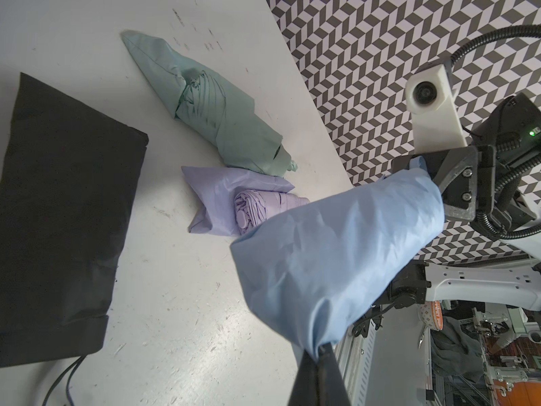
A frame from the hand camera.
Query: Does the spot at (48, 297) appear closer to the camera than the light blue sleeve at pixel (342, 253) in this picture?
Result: no
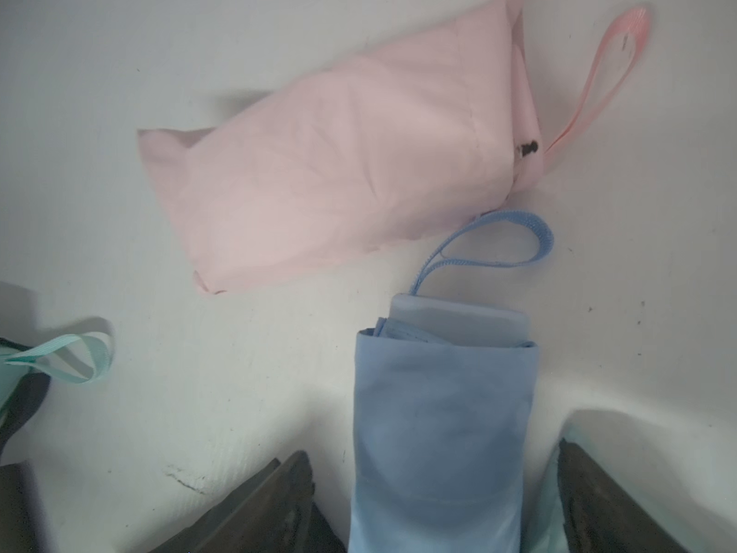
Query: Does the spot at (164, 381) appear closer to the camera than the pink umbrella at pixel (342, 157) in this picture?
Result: no
